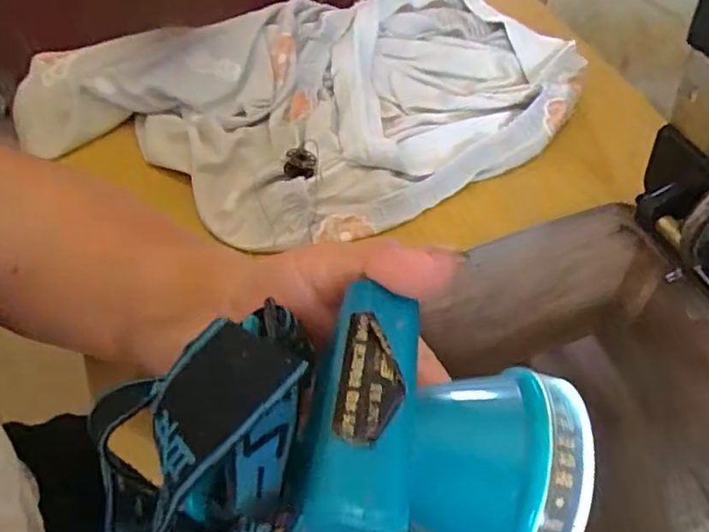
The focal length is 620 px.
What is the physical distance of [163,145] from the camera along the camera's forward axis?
16.54 inches

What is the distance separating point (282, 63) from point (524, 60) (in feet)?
0.596

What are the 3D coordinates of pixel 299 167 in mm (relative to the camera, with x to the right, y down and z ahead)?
(-35, -63, 399)

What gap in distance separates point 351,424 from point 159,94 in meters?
0.345

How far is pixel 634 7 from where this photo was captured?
619 millimetres

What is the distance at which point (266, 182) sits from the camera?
401 millimetres

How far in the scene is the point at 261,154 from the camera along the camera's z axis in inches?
16.08

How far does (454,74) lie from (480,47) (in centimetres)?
3.4

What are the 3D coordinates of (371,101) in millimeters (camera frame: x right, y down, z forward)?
(13, -119, 446)

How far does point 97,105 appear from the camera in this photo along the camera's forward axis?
437mm

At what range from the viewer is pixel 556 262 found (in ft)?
1.457

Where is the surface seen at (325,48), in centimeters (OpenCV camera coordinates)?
(-2.2, -16.3, 46.5)

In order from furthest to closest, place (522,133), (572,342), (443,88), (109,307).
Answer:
(572,342), (443,88), (522,133), (109,307)

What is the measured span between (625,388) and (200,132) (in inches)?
16.34

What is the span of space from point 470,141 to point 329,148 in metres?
0.095

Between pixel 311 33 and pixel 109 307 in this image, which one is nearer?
pixel 109 307

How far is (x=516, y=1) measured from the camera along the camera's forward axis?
0.549 meters

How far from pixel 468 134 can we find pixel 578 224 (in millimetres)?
96

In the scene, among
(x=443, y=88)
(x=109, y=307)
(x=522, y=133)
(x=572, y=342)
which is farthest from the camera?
(x=572, y=342)

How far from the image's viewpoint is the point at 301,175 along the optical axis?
39.5cm

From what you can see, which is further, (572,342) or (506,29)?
(572,342)

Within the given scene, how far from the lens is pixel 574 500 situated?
15.2 cm

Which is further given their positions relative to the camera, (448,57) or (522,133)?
(448,57)
